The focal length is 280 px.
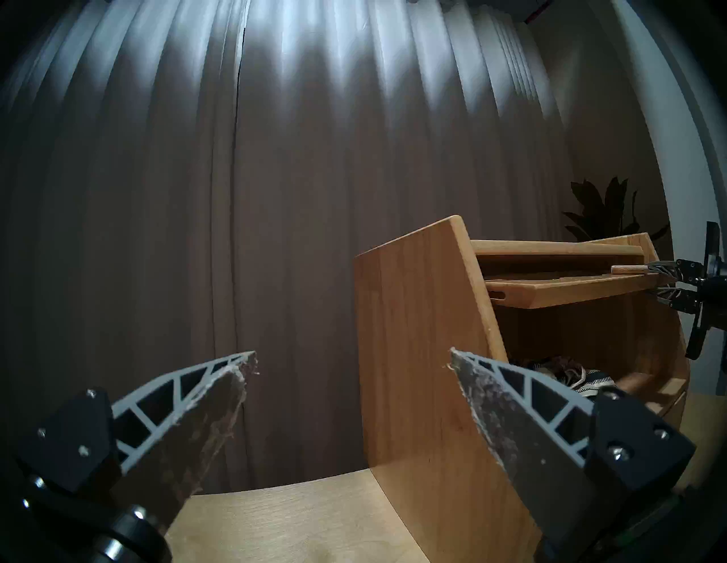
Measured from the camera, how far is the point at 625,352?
38.3 centimetres

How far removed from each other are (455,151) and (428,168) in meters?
0.203

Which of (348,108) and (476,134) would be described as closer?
(348,108)

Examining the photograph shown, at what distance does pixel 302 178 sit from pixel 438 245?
0.914 metres

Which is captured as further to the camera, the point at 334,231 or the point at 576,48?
the point at 576,48

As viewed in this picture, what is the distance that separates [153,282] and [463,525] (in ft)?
3.336

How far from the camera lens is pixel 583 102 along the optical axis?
1.442 m

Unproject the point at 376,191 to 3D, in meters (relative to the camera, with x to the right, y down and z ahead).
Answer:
(0.071, -0.367, 1.138)

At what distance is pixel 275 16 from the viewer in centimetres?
108.0

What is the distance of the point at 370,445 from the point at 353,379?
1.815ft

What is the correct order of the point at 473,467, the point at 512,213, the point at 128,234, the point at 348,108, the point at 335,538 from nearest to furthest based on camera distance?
the point at 473,467
the point at 335,538
the point at 128,234
the point at 348,108
the point at 512,213

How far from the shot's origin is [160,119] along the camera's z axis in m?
0.882

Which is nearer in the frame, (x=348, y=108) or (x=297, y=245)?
(x=297, y=245)

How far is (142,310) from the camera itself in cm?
82.0

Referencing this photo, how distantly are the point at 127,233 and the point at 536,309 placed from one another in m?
1.216

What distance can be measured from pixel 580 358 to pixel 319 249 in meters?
0.834

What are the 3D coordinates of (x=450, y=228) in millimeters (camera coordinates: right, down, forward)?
(78, -44, 232)

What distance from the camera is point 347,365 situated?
99.3 centimetres

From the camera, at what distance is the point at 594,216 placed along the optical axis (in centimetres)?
116.5

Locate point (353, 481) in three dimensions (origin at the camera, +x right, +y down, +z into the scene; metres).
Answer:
(-0.009, 0.340, 0.433)

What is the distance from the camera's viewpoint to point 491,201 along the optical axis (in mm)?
1291

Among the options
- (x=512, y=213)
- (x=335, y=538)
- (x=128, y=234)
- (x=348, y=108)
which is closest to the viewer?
(x=335, y=538)

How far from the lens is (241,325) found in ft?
2.963
